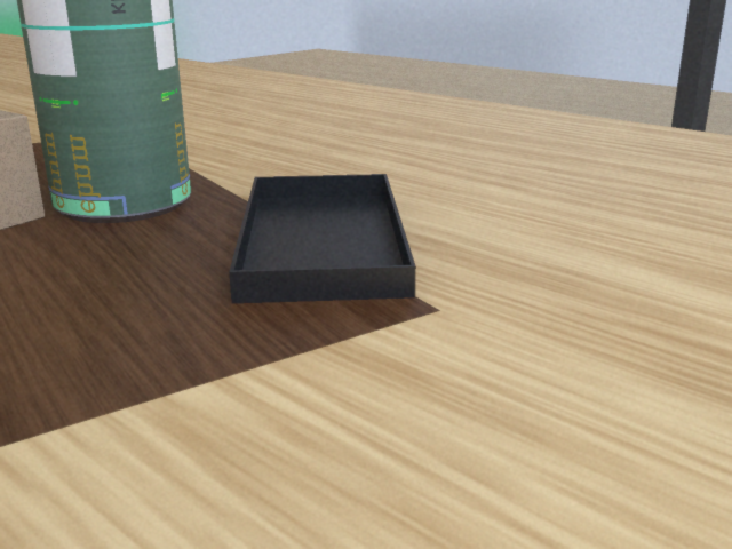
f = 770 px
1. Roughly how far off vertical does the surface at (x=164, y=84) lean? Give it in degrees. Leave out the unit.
0
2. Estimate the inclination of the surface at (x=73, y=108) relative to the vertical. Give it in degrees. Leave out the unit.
0
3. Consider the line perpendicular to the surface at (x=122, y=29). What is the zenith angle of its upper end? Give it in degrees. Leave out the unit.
90
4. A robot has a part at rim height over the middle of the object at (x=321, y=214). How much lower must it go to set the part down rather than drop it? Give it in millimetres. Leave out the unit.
11
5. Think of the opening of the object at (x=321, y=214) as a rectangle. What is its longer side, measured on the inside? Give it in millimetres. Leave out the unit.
120
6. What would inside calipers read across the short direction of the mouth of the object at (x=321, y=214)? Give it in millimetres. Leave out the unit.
63
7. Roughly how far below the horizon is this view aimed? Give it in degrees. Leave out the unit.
23
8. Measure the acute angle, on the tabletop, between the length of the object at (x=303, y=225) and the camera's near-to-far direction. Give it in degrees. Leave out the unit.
3
